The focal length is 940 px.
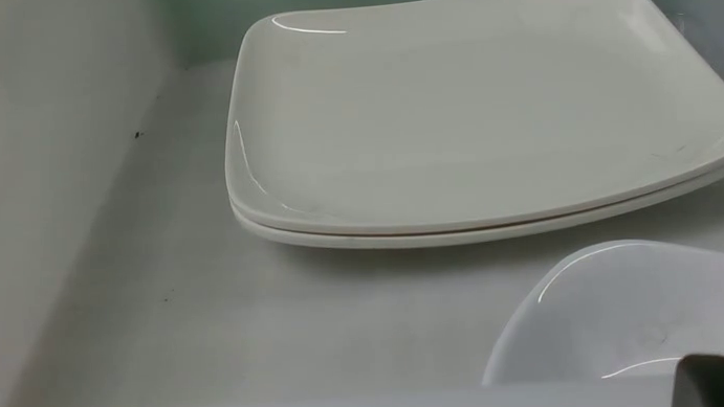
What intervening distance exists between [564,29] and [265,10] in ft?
0.61

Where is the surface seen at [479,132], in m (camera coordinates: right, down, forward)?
(0.058, -0.035, 0.467)

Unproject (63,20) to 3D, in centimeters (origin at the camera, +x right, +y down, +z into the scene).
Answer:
(-14.4, -8.9, 46.3)

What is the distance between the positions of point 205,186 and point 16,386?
14.1cm

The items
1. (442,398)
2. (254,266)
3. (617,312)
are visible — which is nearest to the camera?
(442,398)

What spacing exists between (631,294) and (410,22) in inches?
11.72

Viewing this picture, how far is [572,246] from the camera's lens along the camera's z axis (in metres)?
0.40

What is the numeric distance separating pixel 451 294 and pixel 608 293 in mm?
78

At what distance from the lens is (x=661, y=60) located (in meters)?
0.48

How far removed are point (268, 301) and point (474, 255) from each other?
8.8 cm

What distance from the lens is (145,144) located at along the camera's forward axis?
52.0 centimetres

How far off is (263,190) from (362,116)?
0.287ft

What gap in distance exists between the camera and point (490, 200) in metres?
0.41

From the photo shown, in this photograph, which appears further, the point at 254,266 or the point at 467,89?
the point at 467,89

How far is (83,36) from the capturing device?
0.48 m

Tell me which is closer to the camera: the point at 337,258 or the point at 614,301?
the point at 614,301

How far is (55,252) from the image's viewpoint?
42.6 cm

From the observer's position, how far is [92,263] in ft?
1.41

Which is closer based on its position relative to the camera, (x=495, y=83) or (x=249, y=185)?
(x=249, y=185)

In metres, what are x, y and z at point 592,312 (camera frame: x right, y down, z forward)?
(0.078, 0.037, 0.318)

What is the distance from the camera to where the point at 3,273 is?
38.5 centimetres

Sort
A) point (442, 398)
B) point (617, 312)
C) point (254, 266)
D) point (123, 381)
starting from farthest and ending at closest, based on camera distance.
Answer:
point (254, 266) → point (123, 381) → point (617, 312) → point (442, 398)

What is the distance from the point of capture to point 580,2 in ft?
1.80
